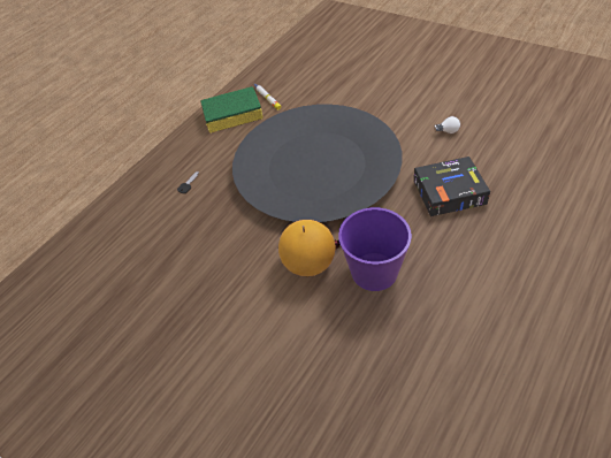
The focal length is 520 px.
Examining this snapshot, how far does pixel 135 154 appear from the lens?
182.1 centimetres

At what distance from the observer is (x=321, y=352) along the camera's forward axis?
600 millimetres

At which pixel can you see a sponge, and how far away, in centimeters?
(231, 109), 86.2 centimeters

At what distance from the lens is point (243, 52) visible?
217.2 centimetres

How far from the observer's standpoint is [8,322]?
0.67 metres

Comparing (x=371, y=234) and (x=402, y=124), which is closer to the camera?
(x=371, y=234)

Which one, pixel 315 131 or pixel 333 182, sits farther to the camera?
pixel 315 131

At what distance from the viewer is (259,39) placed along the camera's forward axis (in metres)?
2.22

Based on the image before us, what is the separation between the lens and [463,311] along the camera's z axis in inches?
24.25

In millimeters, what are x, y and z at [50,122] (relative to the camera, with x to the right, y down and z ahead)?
(-1004, -419, 1997)

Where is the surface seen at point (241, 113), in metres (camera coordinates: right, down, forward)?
(-0.108, -0.195, 0.859)

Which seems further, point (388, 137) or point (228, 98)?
point (228, 98)

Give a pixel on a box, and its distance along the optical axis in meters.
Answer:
[451, 186], 0.704 meters

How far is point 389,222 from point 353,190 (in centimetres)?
12.8

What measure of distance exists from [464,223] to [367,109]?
28.1cm

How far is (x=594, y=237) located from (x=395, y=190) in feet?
0.85

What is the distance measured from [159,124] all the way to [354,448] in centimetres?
162.9

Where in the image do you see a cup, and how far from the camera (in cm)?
(374, 244), 66.6 cm

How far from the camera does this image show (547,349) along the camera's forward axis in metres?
0.58

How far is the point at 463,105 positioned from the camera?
85.2 cm

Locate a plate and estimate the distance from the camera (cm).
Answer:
[317, 162], 79.5 cm
